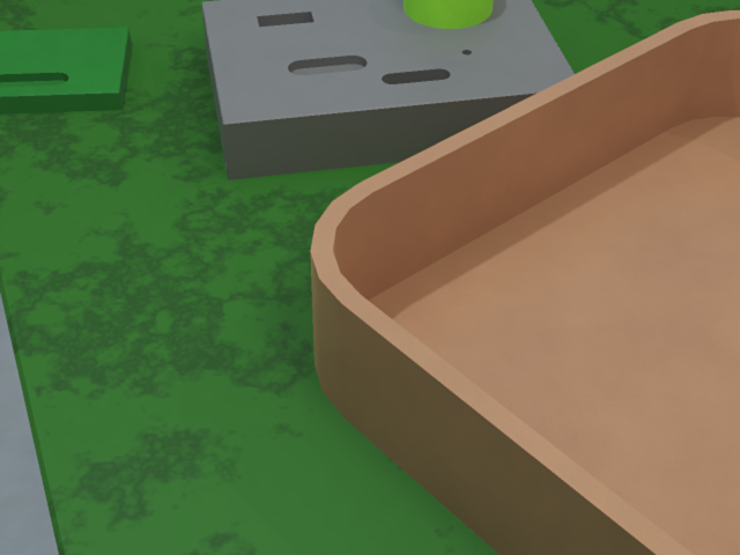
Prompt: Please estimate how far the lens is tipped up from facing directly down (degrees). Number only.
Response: 49

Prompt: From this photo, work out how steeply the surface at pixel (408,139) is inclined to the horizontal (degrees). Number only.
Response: 90

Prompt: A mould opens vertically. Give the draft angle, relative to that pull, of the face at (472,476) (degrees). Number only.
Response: 0

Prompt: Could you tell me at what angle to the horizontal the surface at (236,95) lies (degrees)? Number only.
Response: 0

